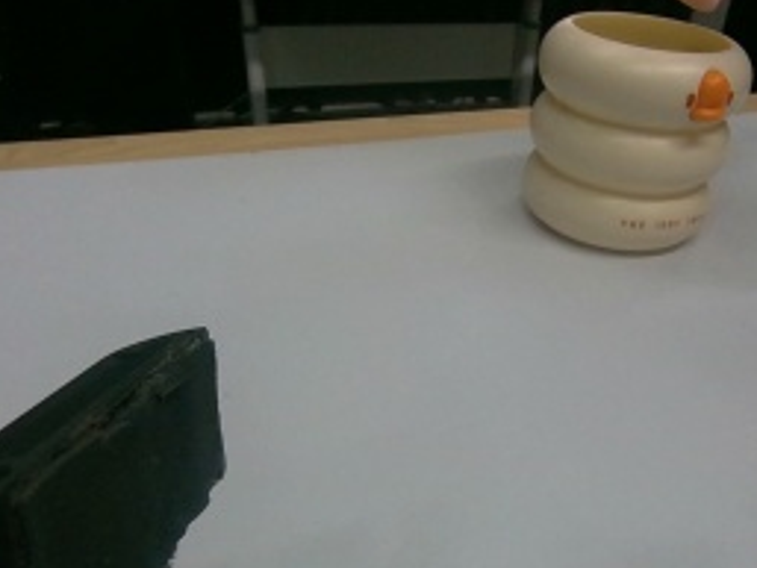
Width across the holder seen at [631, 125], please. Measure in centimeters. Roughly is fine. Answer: 10 cm
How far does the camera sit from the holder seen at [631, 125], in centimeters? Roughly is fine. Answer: 29 cm
